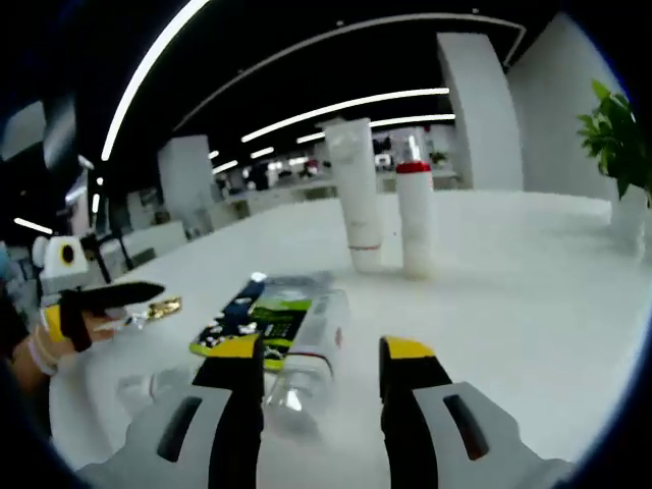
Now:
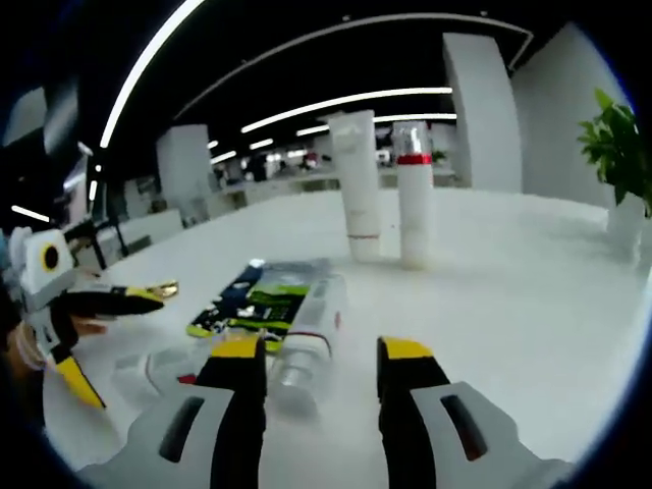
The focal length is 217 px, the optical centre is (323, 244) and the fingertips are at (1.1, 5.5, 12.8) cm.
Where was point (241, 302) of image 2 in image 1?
[243, 318]
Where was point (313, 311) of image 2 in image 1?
[314, 329]
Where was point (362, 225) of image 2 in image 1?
[363, 236]
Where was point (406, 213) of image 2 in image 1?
[407, 221]
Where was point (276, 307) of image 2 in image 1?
[278, 323]
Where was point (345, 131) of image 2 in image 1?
[342, 141]
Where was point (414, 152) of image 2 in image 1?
[412, 159]
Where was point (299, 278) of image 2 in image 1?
[300, 292]
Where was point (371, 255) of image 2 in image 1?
[373, 265]
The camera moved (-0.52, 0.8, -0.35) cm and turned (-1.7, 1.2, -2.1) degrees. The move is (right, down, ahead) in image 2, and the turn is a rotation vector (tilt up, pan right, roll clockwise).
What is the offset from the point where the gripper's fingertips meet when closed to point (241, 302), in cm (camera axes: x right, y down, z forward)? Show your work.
In image 1: (243, 318)
Lens distortion: small
With the camera's turn undone = (243, 318) rotated by (1.7, -1.2, 2.1) degrees = (236, 308)
Shift in y = 308 - 302 = 6 px, too small to triangulate
Depth ≈ 22.1 cm
Right of the camera ≈ -9.0 cm
Down from the camera ≈ 6.4 cm
Offset = (right, down, depth) - fingertips = (-9.0, 6.4, 22.1) - (1.1, 5.5, 12.8) = (-10.1, 0.9, 9.3) cm
Would closing now pinch that exact spot? no
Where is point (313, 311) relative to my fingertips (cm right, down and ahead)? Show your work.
In image 1: (314, 329)
Lens distortion: too large to triangulate
Depth ≈ 15.2 cm
Right of the camera ≈ -0.7 cm
Down from the camera ≈ 4.9 cm
Offset = (right, down, depth) - fingertips = (-0.7, 4.9, 15.2) - (1.1, 5.5, 12.8) = (-1.8, -0.6, 2.4) cm
Would closing now pinch that exact spot? no
